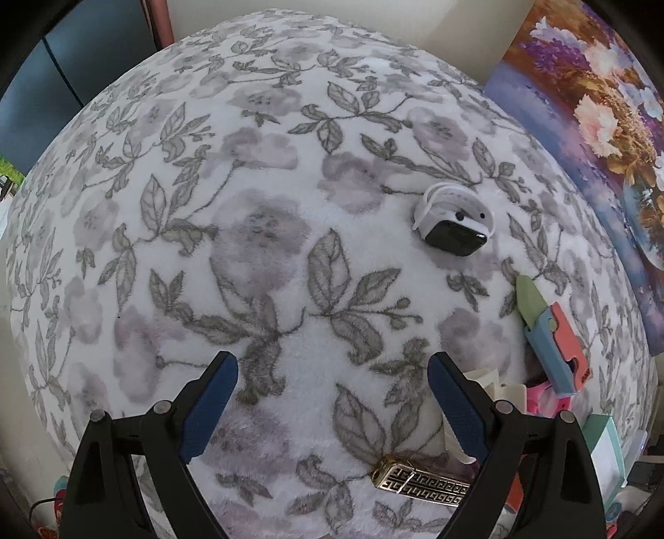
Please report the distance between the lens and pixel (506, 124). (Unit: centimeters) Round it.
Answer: 22
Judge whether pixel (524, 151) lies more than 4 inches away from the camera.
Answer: yes
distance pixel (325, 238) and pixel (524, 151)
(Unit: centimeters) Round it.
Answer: 27
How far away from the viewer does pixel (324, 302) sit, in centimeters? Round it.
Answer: 15
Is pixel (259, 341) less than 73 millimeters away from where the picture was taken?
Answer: no
